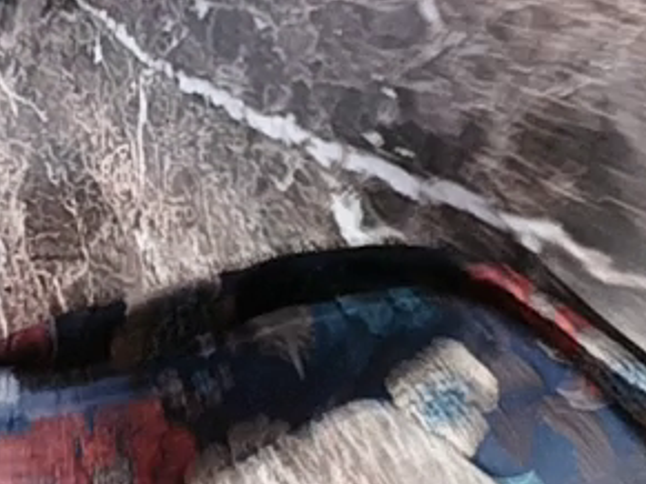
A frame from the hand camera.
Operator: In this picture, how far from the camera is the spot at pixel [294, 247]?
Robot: 20.5 cm
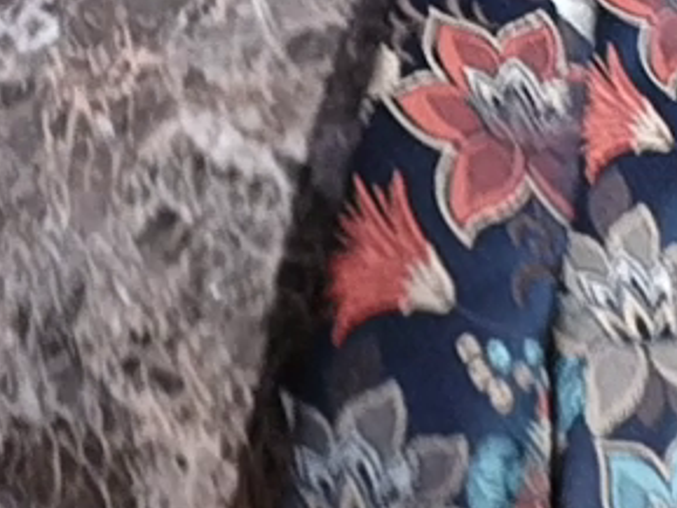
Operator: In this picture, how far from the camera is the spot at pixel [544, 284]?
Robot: 10.6 cm
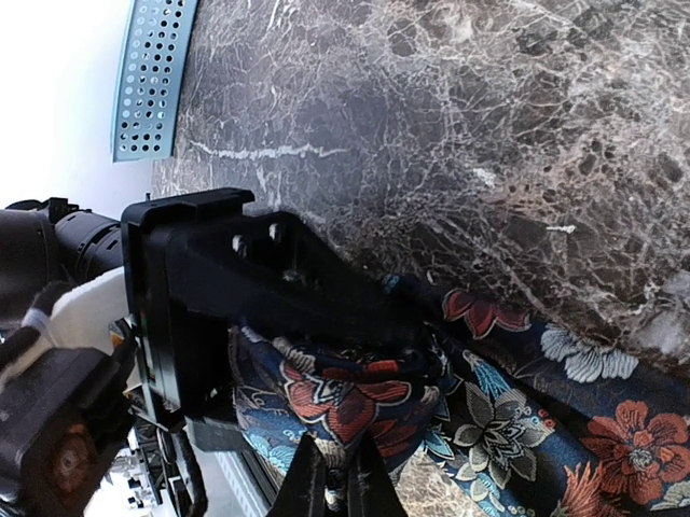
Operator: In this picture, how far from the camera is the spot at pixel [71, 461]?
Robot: 7.0 cm
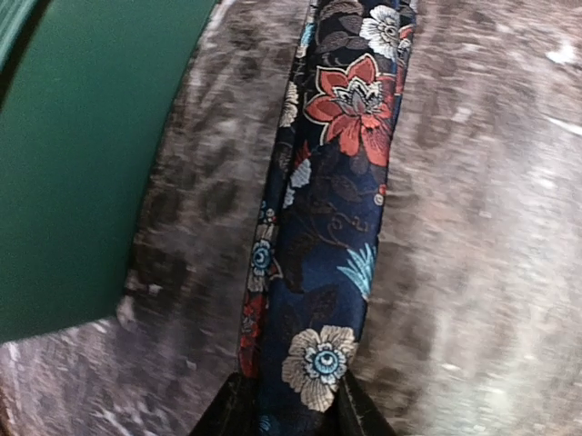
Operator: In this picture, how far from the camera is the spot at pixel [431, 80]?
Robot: 9.6 cm
